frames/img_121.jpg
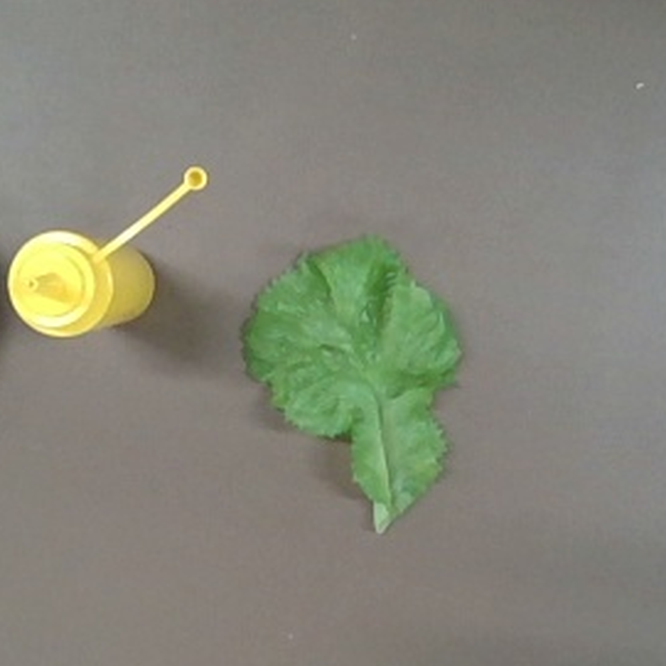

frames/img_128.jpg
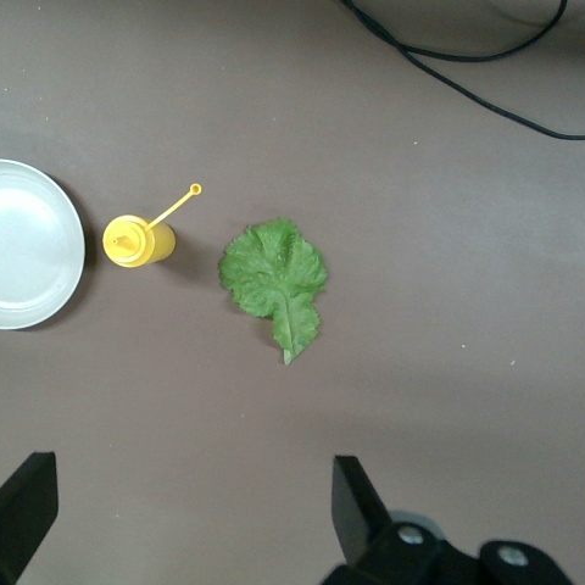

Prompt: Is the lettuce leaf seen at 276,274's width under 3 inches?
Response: no

